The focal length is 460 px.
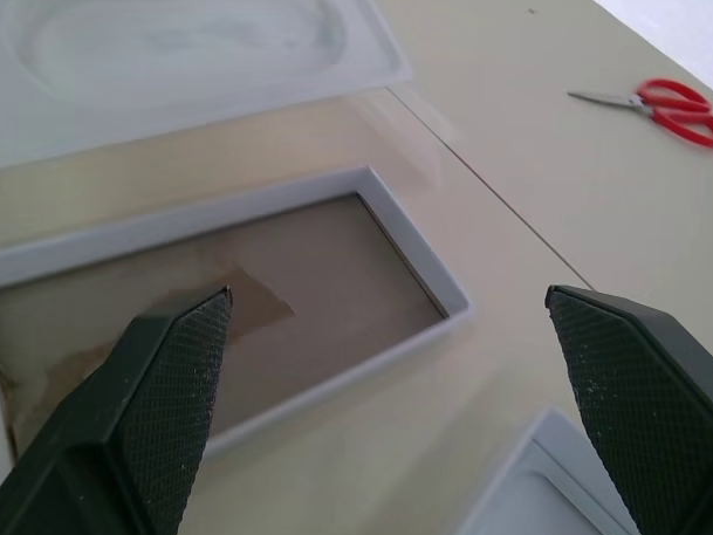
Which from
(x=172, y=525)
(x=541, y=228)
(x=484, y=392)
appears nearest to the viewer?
(x=172, y=525)

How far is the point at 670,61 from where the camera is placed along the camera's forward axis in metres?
0.531

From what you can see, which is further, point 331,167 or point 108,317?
point 331,167

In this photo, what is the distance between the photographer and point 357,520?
169mm

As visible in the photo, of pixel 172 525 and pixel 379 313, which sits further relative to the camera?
pixel 379 313

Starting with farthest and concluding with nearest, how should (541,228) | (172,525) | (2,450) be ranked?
(541,228) > (2,450) > (172,525)

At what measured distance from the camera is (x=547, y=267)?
0.277 meters

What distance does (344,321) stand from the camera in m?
0.219

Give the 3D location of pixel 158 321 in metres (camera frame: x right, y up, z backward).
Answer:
(-0.032, -0.009, -0.073)

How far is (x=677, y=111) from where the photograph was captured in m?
0.425

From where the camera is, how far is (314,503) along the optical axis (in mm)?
167

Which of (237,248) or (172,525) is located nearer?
(172,525)

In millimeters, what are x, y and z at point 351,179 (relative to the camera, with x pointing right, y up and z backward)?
(-3, 49, -260)

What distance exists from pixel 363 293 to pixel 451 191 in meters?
0.103

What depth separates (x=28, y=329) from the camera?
0.582ft

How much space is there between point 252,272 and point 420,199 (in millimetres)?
114

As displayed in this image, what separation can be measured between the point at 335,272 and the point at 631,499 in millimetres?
175

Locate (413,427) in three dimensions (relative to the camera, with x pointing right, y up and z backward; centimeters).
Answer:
(2.4, -6.7, -19.4)

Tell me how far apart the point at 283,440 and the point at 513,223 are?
0.646ft

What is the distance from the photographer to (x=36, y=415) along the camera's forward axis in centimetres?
16.1

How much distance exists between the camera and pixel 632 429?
0.233 feet

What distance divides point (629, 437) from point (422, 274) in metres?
0.175

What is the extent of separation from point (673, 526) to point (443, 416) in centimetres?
14.1
